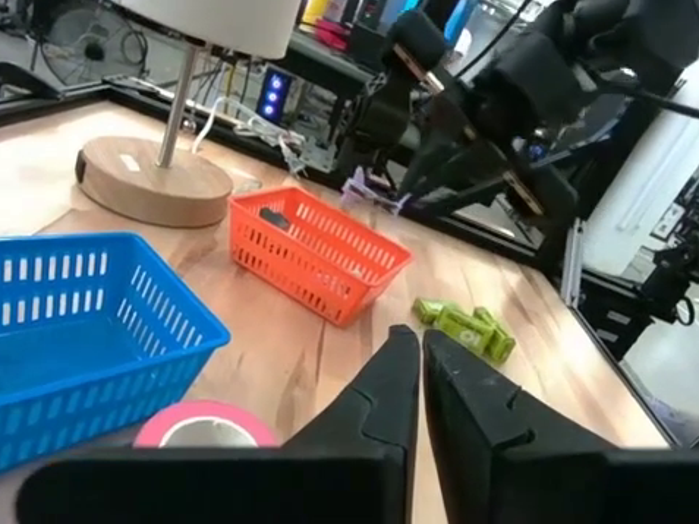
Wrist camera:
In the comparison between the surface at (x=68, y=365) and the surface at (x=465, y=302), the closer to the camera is the surface at (x=68, y=365).
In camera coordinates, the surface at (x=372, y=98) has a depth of 662 millimeters.
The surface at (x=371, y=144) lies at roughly 719 millimeters from the camera.
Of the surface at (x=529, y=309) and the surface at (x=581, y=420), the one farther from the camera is the surface at (x=529, y=309).
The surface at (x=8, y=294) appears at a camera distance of 269 millimeters.
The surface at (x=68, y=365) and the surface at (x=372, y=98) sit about 516 millimeters from each other.
